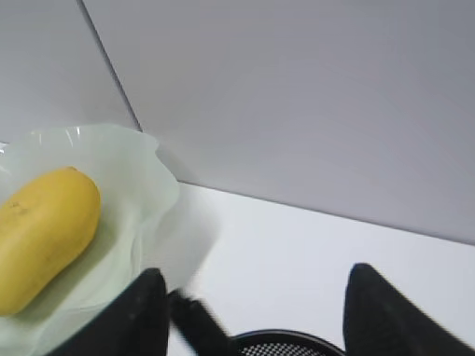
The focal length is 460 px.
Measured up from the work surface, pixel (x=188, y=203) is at zero centimetres.
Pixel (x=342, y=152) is six centimetres above the work surface.
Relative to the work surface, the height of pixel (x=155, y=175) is four centimetres.
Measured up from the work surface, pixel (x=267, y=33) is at thirteen centimetres.
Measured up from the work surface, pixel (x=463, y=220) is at two centimetres.
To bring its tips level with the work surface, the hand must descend fourteen centimetres.
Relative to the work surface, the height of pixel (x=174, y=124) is six centimetres.
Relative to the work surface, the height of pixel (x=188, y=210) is zero centimetres.
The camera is twenty-four centimetres above the work surface.
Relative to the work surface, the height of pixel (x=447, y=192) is four centimetres.
